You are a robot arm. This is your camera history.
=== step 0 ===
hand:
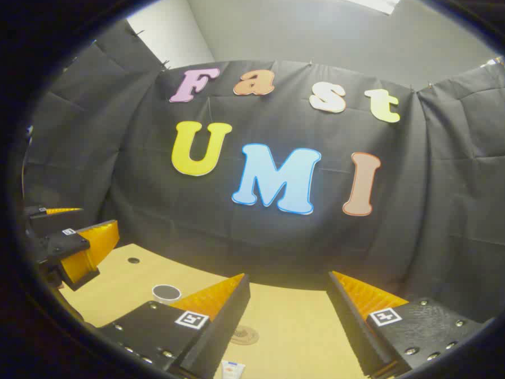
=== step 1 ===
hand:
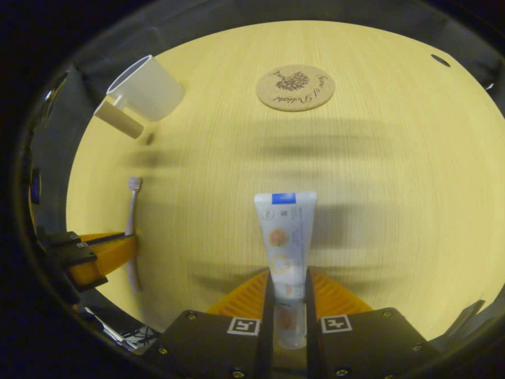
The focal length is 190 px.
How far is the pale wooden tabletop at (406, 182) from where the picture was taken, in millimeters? 118 millimeters.
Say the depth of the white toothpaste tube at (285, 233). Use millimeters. 108 millimeters.
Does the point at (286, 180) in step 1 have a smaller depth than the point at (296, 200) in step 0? Yes.
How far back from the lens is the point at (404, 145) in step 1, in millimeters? 123 millimeters.
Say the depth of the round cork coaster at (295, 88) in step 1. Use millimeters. 165 millimeters.
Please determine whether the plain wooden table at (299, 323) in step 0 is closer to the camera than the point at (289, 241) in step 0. Yes.
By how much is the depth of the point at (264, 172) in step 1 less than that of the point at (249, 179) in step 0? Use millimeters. 639 millimeters.
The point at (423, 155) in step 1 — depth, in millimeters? 115 millimeters.
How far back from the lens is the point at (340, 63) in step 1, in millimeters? 164 millimeters.
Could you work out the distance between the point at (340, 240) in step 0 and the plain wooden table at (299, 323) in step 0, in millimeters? 432 millimeters.
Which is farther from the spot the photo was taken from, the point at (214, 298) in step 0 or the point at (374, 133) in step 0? The point at (374, 133) in step 0.
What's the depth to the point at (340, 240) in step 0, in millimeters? 667 millimeters.
